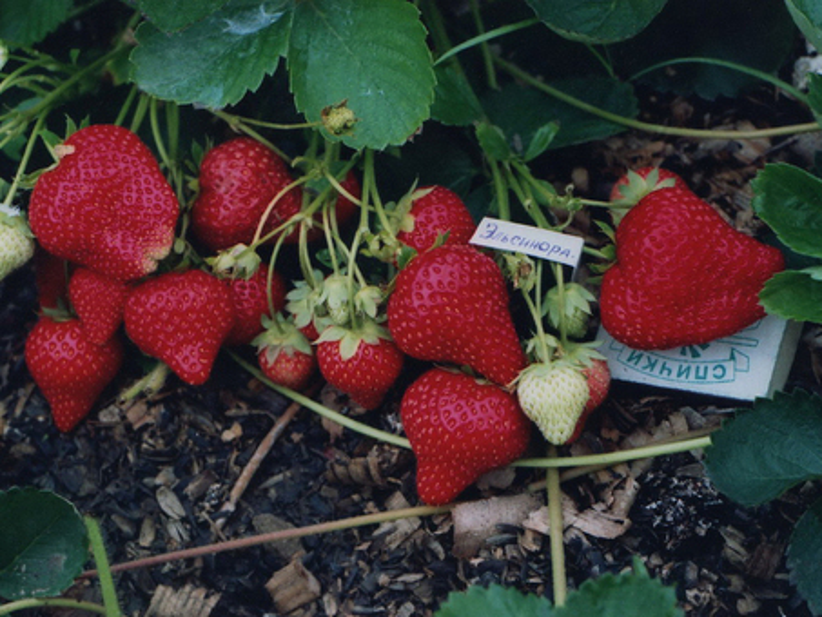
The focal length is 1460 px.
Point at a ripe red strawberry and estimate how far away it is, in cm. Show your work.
Position in the image: (683, 274)
Endpoints: (601, 294), (779, 251)
Span in the image = √((779 − 601)² + (294 − 251)²) = 183 px
Physical span ≈ 4.7 cm
Depth = focal length × physical span ÷ span in the image = 1460 × 4.7 ÷ 183 = 37.5 cm
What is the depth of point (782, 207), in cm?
35.1
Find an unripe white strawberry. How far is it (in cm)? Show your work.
Position in the image: (554, 398)
Endpoints: (541, 363), (567, 441)
Span in the image = √((567 − 541)² + (441 − 363)²) = 82 px
Physical span ≈ 2.1 cm
Depth = focal length × physical span ÷ span in the image = 1460 × 2.1 ÷ 82 = 37.4 cm
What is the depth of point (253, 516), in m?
0.408
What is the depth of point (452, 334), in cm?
37.3
